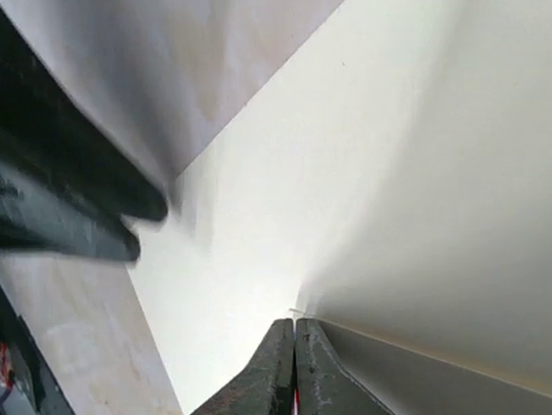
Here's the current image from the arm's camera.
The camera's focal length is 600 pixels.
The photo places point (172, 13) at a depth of 16.5 centimetres.
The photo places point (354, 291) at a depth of 13.2 centimetres.
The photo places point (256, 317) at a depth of 17.2 centimetres.
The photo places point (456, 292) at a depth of 10.7 centimetres.
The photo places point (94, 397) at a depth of 37.8 centimetres.
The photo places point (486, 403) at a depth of 10.8 centimetres.
